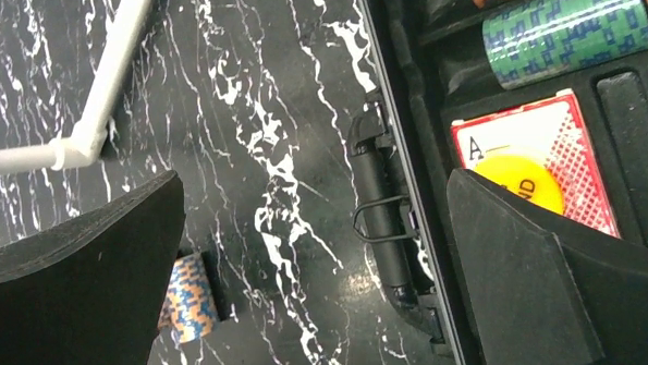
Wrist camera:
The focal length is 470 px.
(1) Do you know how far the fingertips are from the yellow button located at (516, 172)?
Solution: It's 12.9 centimetres.
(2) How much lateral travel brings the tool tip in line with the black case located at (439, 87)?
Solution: From here, 7.1 centimetres right.
